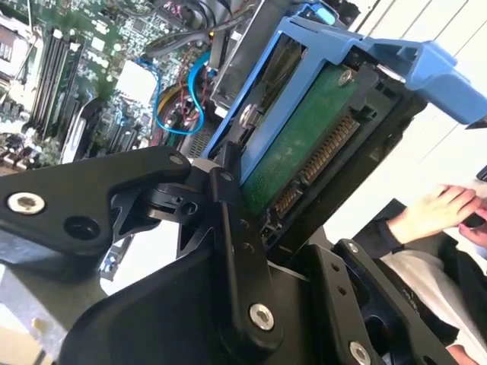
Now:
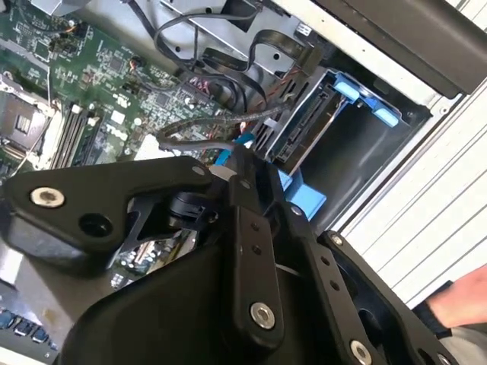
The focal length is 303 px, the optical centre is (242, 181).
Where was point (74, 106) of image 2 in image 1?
[56, 30]
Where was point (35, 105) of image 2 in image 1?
[15, 31]
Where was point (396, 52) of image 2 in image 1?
out of view
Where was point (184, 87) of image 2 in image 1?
[159, 12]
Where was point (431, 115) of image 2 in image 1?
[359, 13]
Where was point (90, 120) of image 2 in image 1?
[72, 45]
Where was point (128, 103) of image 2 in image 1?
[107, 30]
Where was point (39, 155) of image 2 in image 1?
[23, 83]
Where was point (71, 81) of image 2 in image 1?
[49, 7]
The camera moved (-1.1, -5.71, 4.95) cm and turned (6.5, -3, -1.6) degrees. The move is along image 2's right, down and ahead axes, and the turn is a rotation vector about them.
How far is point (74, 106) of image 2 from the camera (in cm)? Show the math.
In image 1: (56, 30)
Lens distortion: small
Corrected for the turn = (56, 30) rotated by (-6.5, 3, 1.6) degrees = (89, 70)
Parallax in y = 70 - 106 = -36 px
Pixels from centre = 70 - 181 = -111 px
Depth = (focal length * move down - pixels from centre * move ahead) / parallax = (303 * (-5.71) - (-111) * 4.95) / (-36) = (-1730.13 - (-549.45)) / (-36) = -1180.68 / (-36) = 32.8 cm
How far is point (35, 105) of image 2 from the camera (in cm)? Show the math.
In image 1: (15, 31)
Lens distortion: small
Corrected for the turn = (15, 31) rotated by (-6.5, 3, 1.6) degrees = (52, 71)
Parallax in y = 71 - 105 = -34 px
Pixels from centre = 71 - 181 = -110 px
Depth = (focal length * move down - pixels from centre * move ahead) / parallax = (303 * (-5.71) - (-110) * 4.95) / (-34) = (-1730.13 - (-544.5)) / (-34) = -1185.63 / (-34) = 34.9 cm
